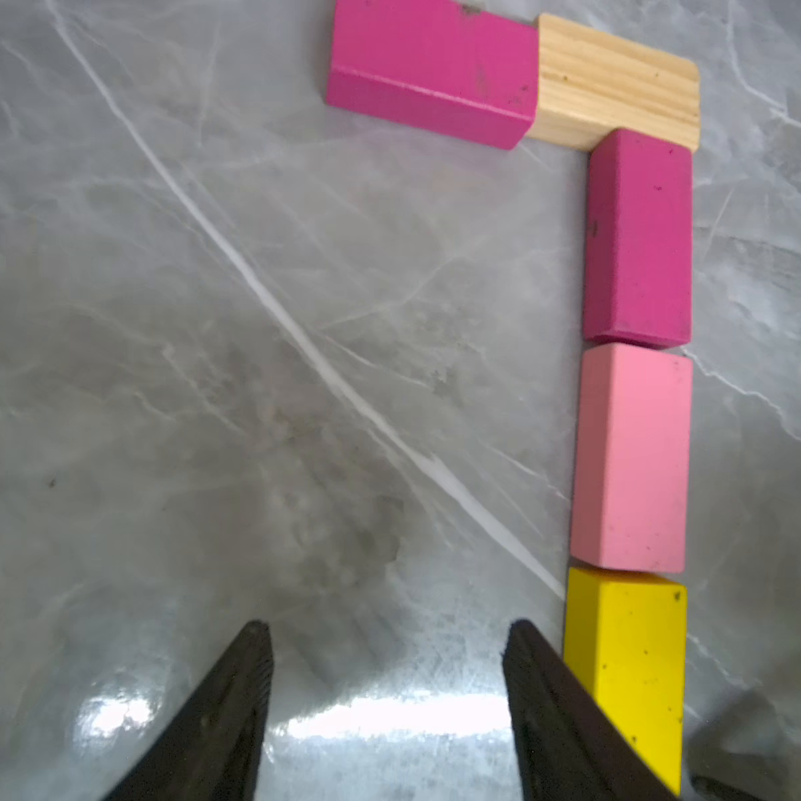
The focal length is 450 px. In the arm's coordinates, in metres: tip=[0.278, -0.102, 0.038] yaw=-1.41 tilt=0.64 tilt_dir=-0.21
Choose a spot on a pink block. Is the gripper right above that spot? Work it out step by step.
Pink block: at (630, 456)
Spot straight below the gripper: (360, 607)
Error right in the picture ≈ 0.076 m
Error up in the picture ≈ 0.037 m
Picture right, in the arm's axes = (cos(yaw), sin(yaw)) = (cos(-1.41), sin(-1.41)) = (0.160, -0.987)
Picture up, in the arm's axes = (-sin(yaw), cos(yaw)) = (0.987, 0.160)
Move = error right × picture right + error up × picture up = 0.076 × (0.160, -0.987) + 0.037 × (0.987, 0.160) = (0.049, -0.069) m
Goal = tip + move = (0.278, -0.102) + (0.049, -0.069) = (0.327, -0.171) m
Length of the move = √(0.049² + (-0.069)²) = 0.085 m
Lined up (within 0.02 m)? 0.085 ≥ 0.02, so no
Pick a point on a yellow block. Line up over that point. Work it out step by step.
Yellow block: at (623, 667)
Spot straight below the gripper: (360, 607)
Error right in the picture ≈ 0.071 m
Error up in the picture ≈ -0.017 m
Picture right, in the arm's axes = (cos(yaw), sin(yaw)) = (cos(-1.41), sin(-1.41)) = (0.160, -0.987)
Picture up, in the arm's axes = (-sin(yaw), cos(yaw)) = (0.987, 0.160)
Move = error right × picture right + error up × picture up = 0.071 × (0.160, -0.987) + (-0.017) × (0.987, 0.160) = (-0.005, -0.073) m
Goal = tip + move = (0.278, -0.102) + (-0.005, -0.073) = (0.273, -0.175) m
Length of the move = √((-0.005)² + (-0.073)²) = 0.073 m
Lined up before moving (within 0.02 m)? 0.073 ≥ 0.02, so no
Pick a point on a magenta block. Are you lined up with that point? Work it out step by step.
Magenta block: at (637, 236)
Spot straight below the gripper: (360, 607)
Error right in the picture ≈ 0.081 m
Error up in the picture ≈ 0.099 m
Picture right, in the arm's axes = (cos(yaw), sin(yaw)) = (cos(-1.41), sin(-1.41)) = (0.160, -0.987)
Picture up, in the arm's axes = (-sin(yaw), cos(yaw)) = (0.987, 0.160)
Move = error right × picture right + error up × picture up = 0.081 × (0.160, -0.987) + 0.099 × (0.987, 0.160) = (0.111, -0.064) m
Goal = tip + move = (0.278, -0.102) + (0.111, -0.064) = (0.389, -0.166) m
Length of the move = √(0.111² + (-0.064)²) = 0.128 m
Lined up (within 0.02 m)? 0.128 ≥ 0.02, so no
